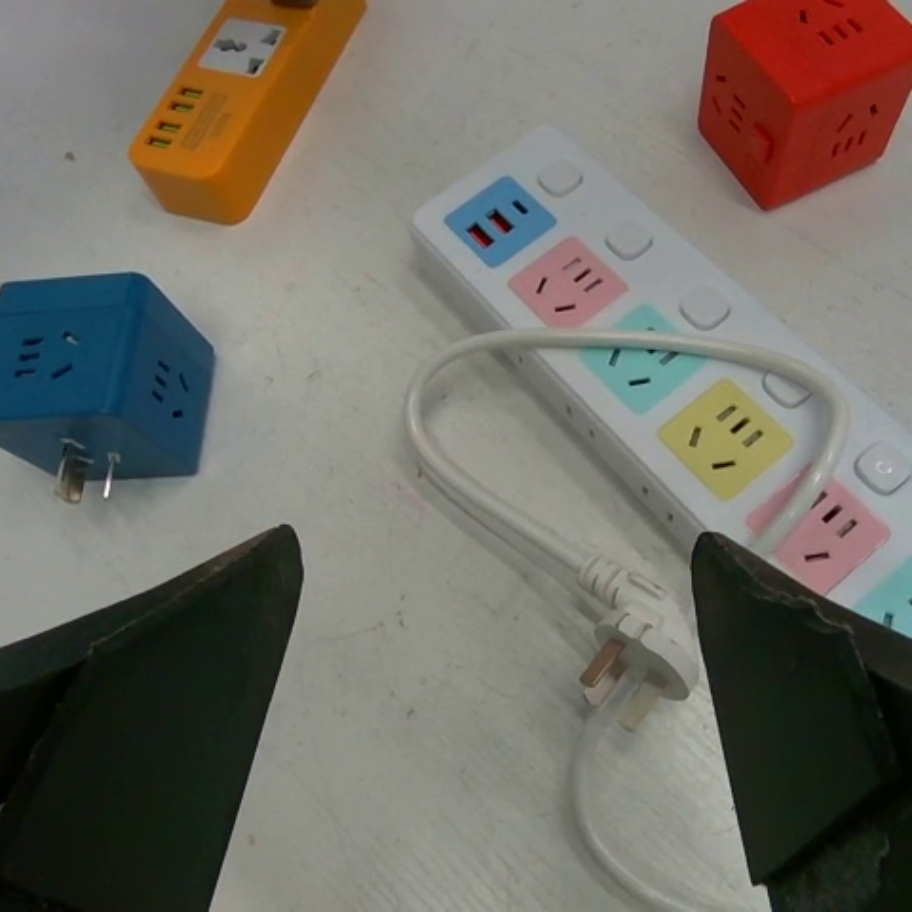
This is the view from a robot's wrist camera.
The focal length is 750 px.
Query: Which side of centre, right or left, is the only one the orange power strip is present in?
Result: left
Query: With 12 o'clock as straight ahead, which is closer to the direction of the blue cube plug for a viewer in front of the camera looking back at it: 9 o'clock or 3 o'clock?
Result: 3 o'clock
